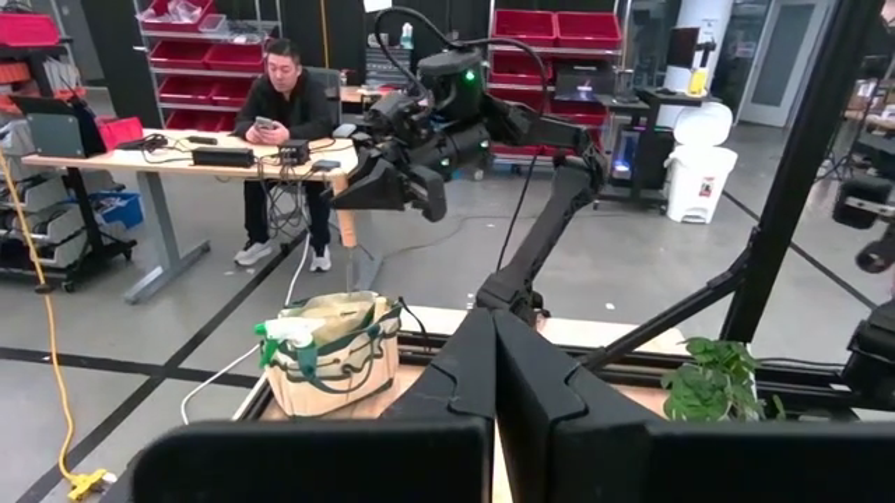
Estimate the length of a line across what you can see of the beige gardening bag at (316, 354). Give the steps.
Physical size ≈ 19.7 cm
Endpoints: (265, 354), (397, 354)
Size in pixels = 397 − 265 = 132 px
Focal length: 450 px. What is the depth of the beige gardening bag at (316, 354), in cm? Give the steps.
Depth = focal length × physical size ÷ size in pixels = 450 × 19.7 ÷ 132 = 67.2 cm
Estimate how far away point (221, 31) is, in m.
4.399
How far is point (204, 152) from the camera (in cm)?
208.5
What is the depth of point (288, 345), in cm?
61.6
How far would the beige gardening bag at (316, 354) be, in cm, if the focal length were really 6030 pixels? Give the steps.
Depth = focal length × physical size ÷ size in pixels = 6030 × 19.7 ÷ 132 = 899.9 cm
